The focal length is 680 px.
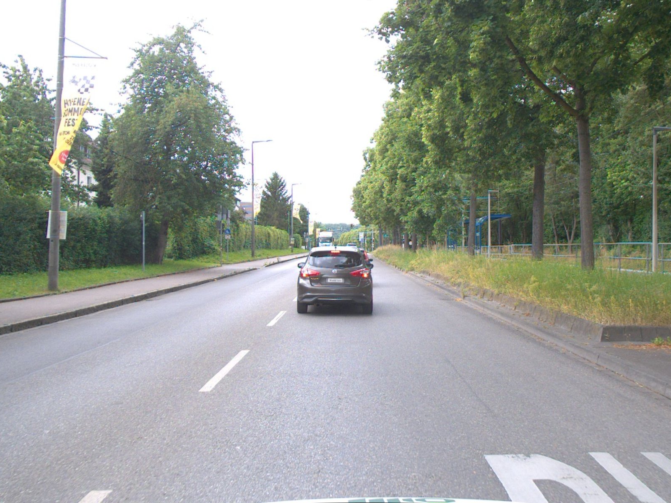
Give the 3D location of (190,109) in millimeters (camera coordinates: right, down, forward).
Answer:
(-7385, -6930, 34865)

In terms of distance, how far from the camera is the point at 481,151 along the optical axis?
22.6 m

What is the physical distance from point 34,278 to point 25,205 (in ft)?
9.50

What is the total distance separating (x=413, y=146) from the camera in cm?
2993

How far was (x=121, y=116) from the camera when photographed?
39299 mm

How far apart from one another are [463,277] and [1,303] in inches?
540

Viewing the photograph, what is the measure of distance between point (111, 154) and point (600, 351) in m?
35.6

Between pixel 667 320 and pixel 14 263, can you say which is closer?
pixel 667 320

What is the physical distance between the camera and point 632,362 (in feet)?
28.0

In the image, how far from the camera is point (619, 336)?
403 inches

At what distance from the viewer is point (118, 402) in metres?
7.10

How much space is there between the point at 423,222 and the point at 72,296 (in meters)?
30.0

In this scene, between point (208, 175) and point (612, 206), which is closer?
point (208, 175)

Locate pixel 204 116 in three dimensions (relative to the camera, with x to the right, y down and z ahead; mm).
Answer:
(-6984, -6862, 36319)

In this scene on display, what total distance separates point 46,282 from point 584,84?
18009 mm

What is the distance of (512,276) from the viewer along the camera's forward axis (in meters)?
17.0

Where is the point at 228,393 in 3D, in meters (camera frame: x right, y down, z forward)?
(-1.15, 1.46, 7.36)

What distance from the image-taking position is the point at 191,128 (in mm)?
37040

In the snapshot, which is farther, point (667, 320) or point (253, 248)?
point (253, 248)

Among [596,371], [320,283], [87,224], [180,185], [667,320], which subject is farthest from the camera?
[180,185]

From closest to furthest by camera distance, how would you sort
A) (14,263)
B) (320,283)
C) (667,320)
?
(667,320)
(320,283)
(14,263)

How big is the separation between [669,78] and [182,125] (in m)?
28.4

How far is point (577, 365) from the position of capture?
9.01m
